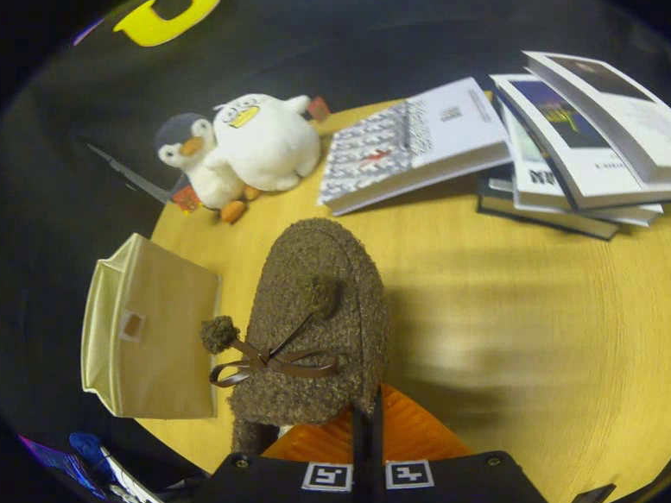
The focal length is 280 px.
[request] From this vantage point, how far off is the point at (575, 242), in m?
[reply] 0.228
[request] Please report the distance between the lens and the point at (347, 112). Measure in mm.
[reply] 525
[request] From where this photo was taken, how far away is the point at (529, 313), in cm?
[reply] 22.6
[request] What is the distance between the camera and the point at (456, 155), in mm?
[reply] 254
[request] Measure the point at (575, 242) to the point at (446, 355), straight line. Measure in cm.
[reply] 20.3
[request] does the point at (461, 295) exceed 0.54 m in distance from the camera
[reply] no
